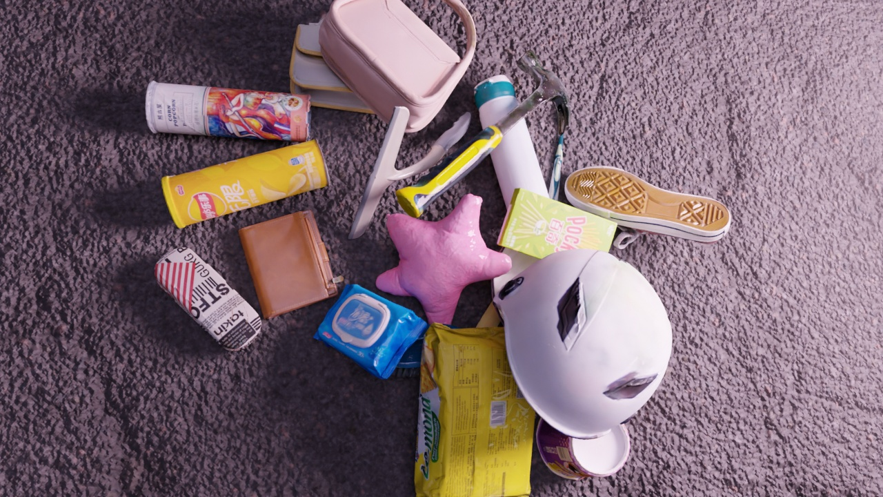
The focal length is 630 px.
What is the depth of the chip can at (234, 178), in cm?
87.1
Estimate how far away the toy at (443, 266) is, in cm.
87.4
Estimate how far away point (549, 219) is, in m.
0.88
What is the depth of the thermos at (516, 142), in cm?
95.1
